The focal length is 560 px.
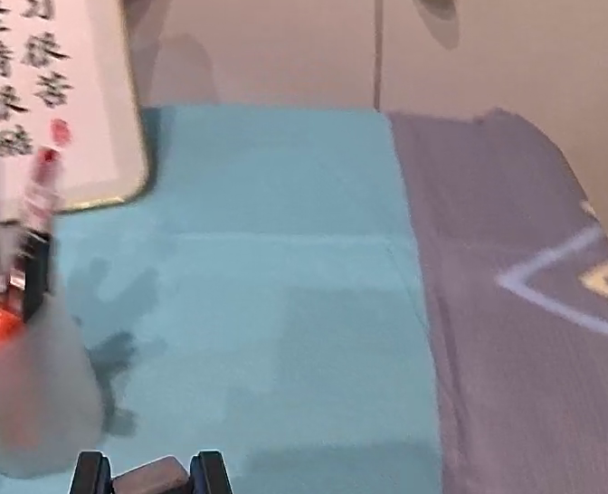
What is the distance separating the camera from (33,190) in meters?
0.196

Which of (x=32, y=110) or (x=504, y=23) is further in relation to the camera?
(x=504, y=23)

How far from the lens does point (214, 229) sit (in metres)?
0.368

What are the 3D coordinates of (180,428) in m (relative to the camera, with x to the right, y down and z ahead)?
(-0.058, 0.087, 0.253)

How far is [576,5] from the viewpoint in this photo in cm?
55.9

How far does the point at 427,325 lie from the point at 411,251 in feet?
0.200

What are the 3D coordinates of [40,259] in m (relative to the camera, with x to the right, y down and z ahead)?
(-0.083, 0.003, 0.163)

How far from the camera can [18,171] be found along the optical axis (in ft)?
1.188

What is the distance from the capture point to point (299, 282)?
1.087 feet

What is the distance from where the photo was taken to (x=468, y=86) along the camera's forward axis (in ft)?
2.137

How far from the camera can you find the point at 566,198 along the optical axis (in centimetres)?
41.4

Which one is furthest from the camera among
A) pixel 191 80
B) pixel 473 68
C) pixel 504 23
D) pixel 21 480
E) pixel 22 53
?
pixel 191 80

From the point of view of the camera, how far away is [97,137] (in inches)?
14.55

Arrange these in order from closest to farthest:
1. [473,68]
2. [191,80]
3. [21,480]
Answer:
[21,480] < [473,68] < [191,80]

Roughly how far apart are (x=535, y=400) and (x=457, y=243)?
4.83 inches

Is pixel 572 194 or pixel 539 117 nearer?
pixel 572 194

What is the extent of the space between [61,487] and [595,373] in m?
0.295

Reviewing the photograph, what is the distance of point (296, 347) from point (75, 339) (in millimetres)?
119

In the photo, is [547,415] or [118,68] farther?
[118,68]

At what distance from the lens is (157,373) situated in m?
0.278

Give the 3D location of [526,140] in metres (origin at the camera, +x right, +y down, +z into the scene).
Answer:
(0.210, -0.101, 0.485)

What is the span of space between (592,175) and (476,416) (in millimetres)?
561

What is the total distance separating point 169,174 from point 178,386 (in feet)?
0.647
